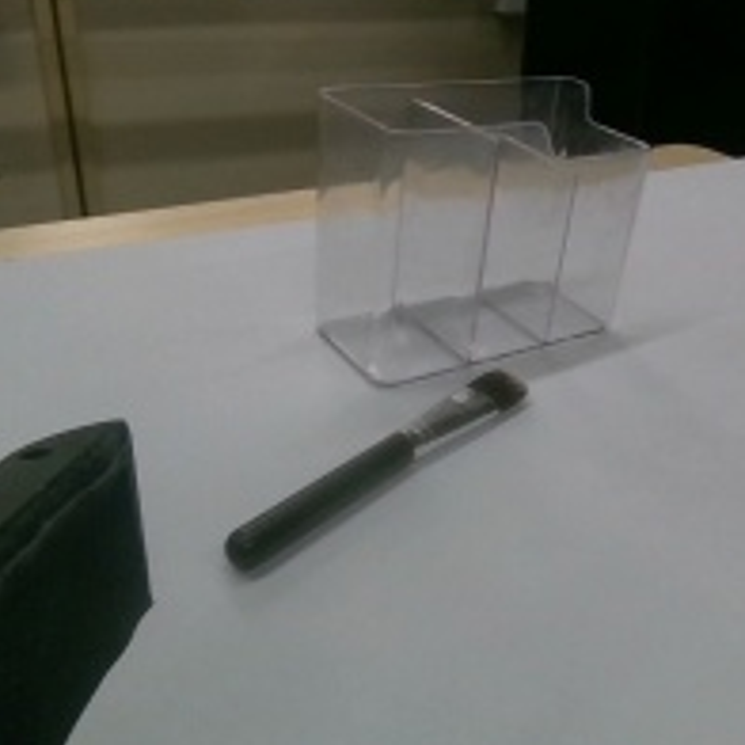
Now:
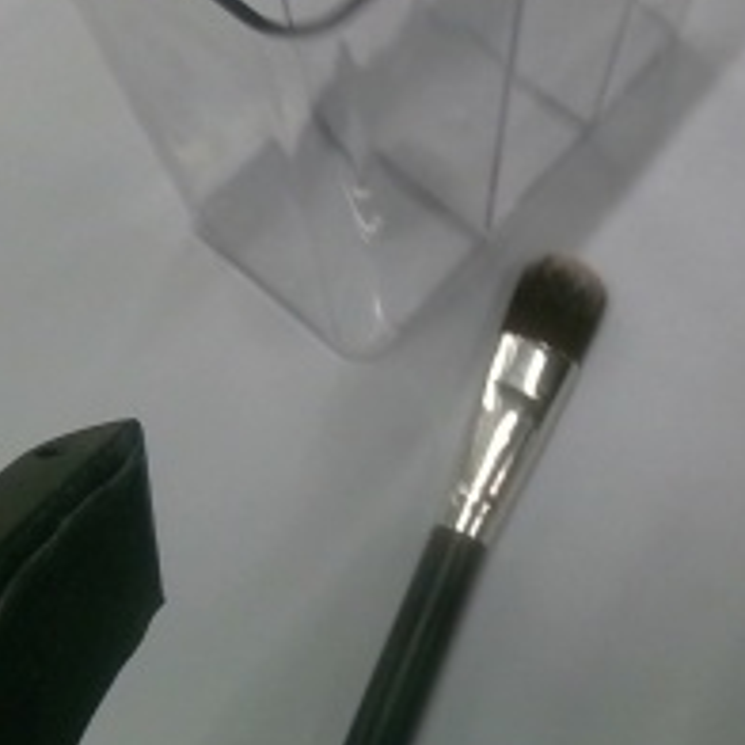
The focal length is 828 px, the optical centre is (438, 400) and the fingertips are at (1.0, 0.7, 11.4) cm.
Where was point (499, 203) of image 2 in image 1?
[477, 349]
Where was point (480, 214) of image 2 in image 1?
[465, 351]
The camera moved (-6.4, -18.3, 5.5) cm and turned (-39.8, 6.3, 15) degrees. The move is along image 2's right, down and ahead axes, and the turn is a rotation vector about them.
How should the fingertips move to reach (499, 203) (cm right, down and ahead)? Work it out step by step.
Same point in image 1: (477, 349)
Lens distortion: small
With the camera's turn undone = (477, 349) rotated by (39.8, -6.3, -15) degrees = (262, -372)
Parallax in y = -372 - 203 = -575 px
Pixels from centre = -372 - 400 = -772 px
Depth = (focal length * move down - pixels from centre * move ahead) / parallax = (828 * (-18.3) - (-772) * 5.5) / (-575) = (-15152.4 - (-4246)) / (-575) = -10906.4 / (-575) = 19.0 cm
Right of the camera = (x - centre x) * depth / focal length = (499 - 438) * 19.0 / 828 = 1.4 cm
Down from the camera = (y - centre y) * depth / focal length = (203 - 400) * 19.0 / 828 = -4.5 cm
Offset = (right, down, depth) - fingertips = (1.4, -4.5, 19.0) - (1.0, 0.7, 11.4) = (0.4, -5.2, 7.6) cm
Between the fingers? no
